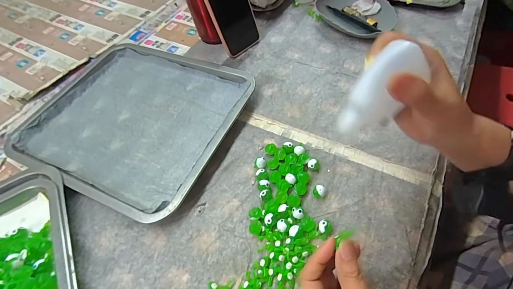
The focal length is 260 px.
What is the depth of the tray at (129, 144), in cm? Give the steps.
Edges: (23, 122), (183, 201)
Actual span ~ 27.8 cm
Span in the image = sqrt((183 - 23)**2 + (201 - 122)**2) = 178 px
Depth = focal length * actual span / span in the image = 260 * 27.8 / 178 = 40.6 cm
